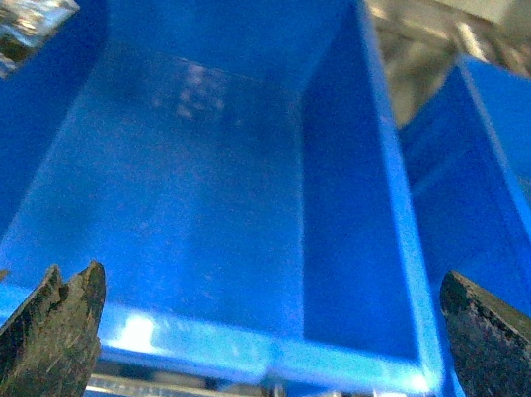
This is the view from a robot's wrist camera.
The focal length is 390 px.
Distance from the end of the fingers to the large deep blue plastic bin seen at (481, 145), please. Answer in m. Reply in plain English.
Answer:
The distance separating the large deep blue plastic bin seen at (481, 145) from the fingertips is 0.436 m.
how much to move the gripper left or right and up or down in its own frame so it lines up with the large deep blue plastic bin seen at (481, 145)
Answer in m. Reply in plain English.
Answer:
The in-plane displacement from the gripper axis to the large deep blue plastic bin seen at (481, 145) amounts to 0.262 m to the right and 0.105 m down.
